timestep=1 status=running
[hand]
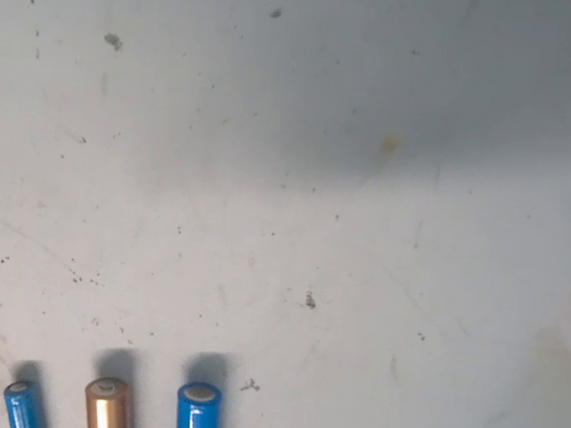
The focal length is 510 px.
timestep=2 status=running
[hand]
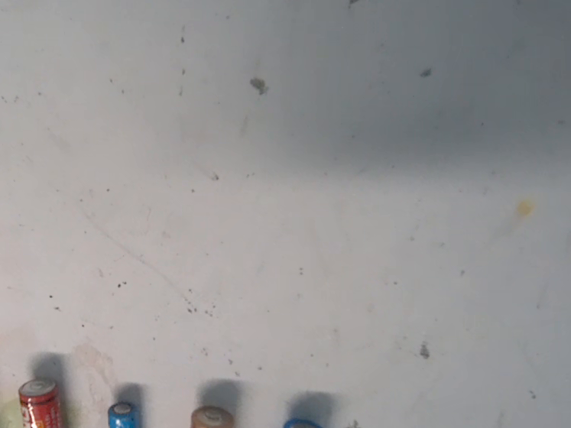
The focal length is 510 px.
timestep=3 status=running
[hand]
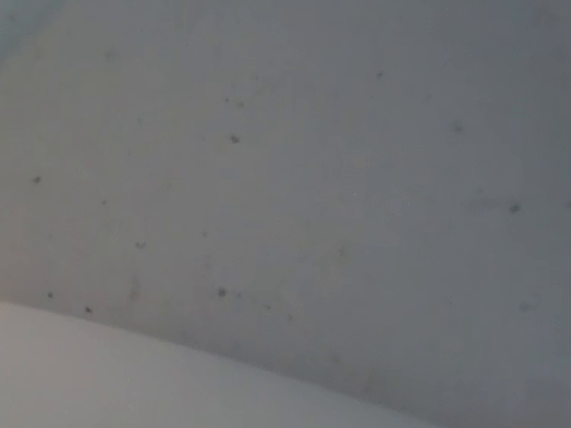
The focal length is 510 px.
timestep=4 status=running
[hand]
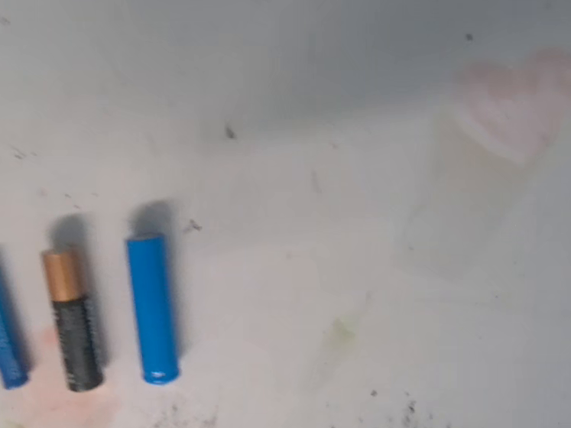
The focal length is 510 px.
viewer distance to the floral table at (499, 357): 0.21 m.
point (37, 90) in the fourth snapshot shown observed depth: 0.16 m.
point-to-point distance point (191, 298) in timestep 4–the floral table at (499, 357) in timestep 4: 0.11 m.
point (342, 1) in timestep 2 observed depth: 0.16 m.
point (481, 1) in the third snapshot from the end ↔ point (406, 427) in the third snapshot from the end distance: 0.12 m.
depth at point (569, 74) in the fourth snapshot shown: 0.20 m.
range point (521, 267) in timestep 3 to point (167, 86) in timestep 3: 0.06 m.
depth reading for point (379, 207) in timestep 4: 0.19 m.
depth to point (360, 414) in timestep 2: 0.18 m.
